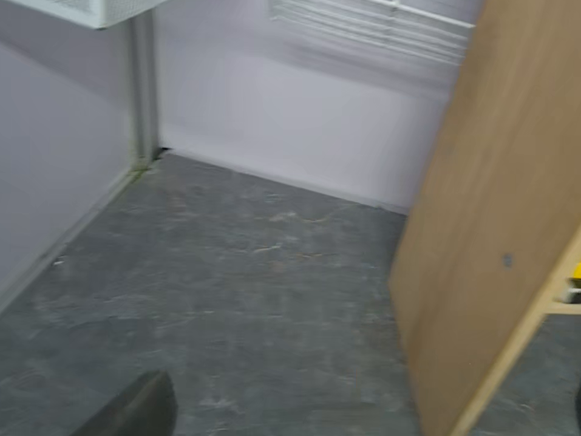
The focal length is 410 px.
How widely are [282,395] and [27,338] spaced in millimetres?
237

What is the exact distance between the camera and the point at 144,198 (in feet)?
1.93

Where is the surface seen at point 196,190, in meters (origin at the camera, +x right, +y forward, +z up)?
(-0.124, 0.609, 0.039)

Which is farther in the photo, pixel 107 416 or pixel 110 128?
pixel 110 128

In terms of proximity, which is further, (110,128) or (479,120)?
(110,128)

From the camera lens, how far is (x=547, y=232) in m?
0.22

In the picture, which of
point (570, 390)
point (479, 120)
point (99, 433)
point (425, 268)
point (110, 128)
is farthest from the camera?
point (110, 128)

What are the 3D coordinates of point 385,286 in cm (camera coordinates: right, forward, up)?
(12.4, 51.7, -8.0)

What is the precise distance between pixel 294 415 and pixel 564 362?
32.2 centimetres

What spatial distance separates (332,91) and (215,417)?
0.40 metres

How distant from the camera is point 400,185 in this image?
0.64 meters

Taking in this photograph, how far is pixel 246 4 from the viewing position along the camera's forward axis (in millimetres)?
538

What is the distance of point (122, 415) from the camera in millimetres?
89

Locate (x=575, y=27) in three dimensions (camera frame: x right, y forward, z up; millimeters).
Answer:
(162, 198, 101)

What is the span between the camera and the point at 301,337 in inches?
17.97

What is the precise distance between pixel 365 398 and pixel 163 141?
48.0 cm

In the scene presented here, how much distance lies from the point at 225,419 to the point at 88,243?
0.840ft

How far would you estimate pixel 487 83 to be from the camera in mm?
294

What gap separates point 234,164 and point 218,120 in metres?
0.07

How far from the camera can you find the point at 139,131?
65.6cm

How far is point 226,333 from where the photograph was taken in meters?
0.46

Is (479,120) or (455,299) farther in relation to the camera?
(455,299)

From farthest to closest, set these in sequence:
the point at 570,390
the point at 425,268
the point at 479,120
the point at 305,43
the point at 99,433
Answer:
the point at 305,43 → the point at 570,390 → the point at 425,268 → the point at 479,120 → the point at 99,433
